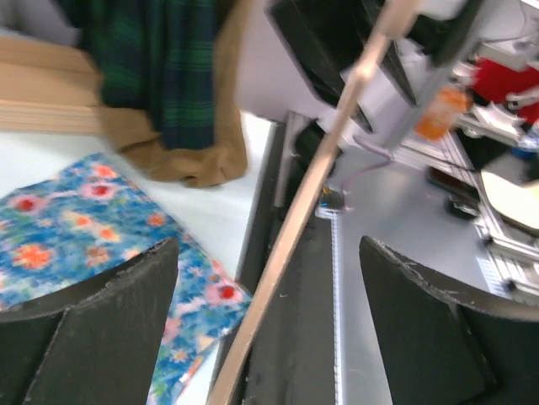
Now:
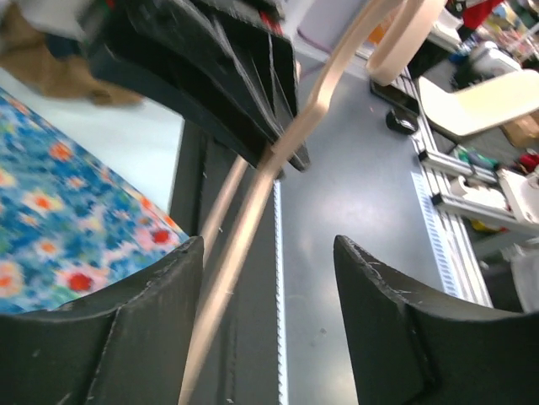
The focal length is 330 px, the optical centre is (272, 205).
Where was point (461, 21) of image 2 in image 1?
[516, 118]
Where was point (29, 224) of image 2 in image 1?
hidden
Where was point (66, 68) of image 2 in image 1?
[168, 159]
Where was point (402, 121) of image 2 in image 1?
[462, 207]
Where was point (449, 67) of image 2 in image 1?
[516, 163]
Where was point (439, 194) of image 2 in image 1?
[510, 280]
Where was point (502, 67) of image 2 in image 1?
out of view
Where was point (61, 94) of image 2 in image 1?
[160, 177]
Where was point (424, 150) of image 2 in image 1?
[489, 235]
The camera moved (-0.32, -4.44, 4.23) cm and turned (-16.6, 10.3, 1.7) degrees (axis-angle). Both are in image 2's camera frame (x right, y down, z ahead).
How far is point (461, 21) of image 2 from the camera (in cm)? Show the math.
Match in image 1: (516, 118)
Lens distortion: small
With the camera's turn undone = (516, 118) rotated by (16.6, -10.3, -1.7) degrees = (453, 14)
Shift in x = 453 - 461 = -8 px, too small to triangulate
Estimated depth ≈ 124.6 cm
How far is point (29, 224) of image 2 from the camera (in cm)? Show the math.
Match in image 1: hidden, so can't triangulate
Estimated depth ≈ 36.0 cm
